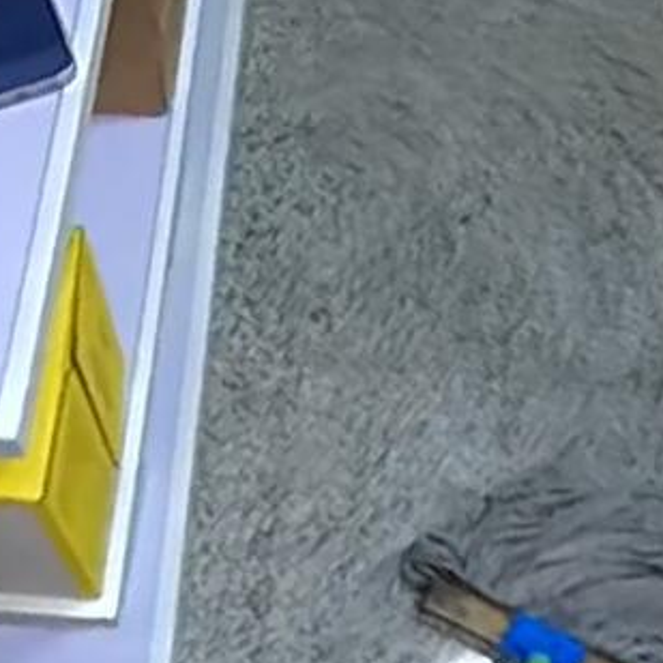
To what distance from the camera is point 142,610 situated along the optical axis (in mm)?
1365

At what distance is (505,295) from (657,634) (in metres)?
0.468

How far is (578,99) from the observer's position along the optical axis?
1843 mm

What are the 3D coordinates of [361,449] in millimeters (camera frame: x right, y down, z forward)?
(36, 147, 1562)

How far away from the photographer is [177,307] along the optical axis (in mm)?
1562

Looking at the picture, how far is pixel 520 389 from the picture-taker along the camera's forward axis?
1.592 m

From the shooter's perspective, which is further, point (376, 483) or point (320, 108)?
point (320, 108)

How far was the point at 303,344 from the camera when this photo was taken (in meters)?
1.631

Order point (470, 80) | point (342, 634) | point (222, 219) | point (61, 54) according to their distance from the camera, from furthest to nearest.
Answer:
point (470, 80) → point (222, 219) → point (342, 634) → point (61, 54)

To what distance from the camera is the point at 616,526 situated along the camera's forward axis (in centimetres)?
149.4

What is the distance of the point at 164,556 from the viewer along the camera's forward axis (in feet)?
4.619

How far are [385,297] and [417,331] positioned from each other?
66 mm

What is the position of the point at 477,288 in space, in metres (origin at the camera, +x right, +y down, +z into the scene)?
(0.190, -0.056, 1.662)

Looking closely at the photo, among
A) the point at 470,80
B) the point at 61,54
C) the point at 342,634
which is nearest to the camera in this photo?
the point at 61,54

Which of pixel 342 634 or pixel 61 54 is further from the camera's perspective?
pixel 342 634

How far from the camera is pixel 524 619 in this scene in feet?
4.610

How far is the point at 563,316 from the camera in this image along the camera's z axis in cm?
164.7

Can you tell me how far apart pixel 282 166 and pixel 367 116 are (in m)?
0.152

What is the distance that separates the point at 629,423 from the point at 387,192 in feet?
1.487

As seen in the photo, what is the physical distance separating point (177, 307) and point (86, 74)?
78.5 centimetres

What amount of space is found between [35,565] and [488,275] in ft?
2.350

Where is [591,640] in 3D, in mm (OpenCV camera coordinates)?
(284, 340, 1404)
